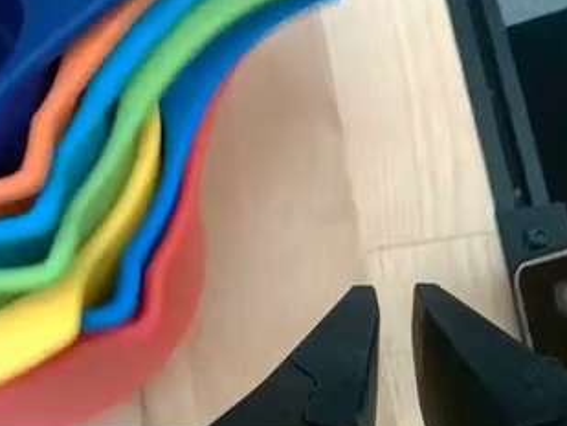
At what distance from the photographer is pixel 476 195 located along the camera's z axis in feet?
0.572

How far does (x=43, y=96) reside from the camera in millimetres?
98

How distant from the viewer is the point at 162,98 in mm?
108

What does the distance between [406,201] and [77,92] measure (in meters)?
0.103

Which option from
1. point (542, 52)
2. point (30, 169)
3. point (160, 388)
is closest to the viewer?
point (30, 169)

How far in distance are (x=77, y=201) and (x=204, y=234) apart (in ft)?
0.225

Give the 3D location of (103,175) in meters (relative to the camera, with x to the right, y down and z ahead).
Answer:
(-0.028, -0.006, 0.098)

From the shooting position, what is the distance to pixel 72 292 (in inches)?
3.91

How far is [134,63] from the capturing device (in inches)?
3.94

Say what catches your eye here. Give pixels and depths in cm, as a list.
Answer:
- black frame rail (487,116): 18.1 cm

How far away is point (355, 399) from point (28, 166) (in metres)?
0.061

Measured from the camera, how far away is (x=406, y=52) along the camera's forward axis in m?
0.184

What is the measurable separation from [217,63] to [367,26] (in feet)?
0.292

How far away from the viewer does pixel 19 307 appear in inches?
3.84

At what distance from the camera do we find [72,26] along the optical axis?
0.095m

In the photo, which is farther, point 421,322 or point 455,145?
point 455,145

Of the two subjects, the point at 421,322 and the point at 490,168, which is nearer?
the point at 421,322

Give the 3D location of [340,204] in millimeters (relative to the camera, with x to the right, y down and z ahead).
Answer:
(17, -2, 171)
